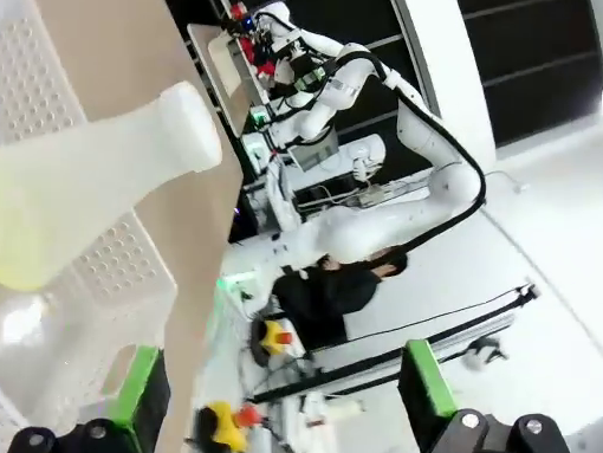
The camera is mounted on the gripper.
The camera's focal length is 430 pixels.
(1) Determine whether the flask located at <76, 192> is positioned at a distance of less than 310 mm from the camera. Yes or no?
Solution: Yes
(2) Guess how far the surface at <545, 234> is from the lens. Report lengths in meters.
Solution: Roughly 3.574 m
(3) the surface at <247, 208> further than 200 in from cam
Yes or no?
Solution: No
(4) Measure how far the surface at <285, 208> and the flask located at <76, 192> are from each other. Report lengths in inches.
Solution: Roughly 89.1 in
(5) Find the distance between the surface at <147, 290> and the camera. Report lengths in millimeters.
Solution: Roughly 351 mm
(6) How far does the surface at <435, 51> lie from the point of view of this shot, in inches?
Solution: Roughly 165.1 in
